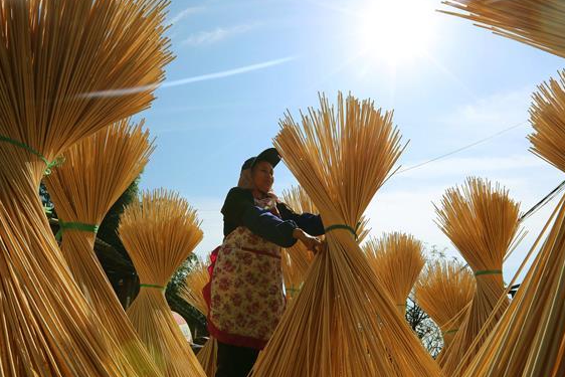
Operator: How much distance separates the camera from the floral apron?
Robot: about 3.08 metres
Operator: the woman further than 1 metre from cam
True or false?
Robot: true
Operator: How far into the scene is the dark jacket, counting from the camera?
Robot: about 2.91 metres
